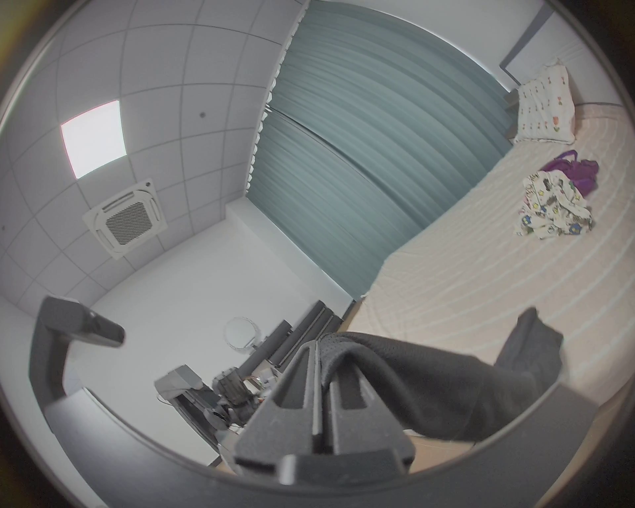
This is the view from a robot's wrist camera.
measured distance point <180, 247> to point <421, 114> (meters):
3.78
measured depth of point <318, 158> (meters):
1.98
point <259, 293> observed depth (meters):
2.71
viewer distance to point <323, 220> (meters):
2.48
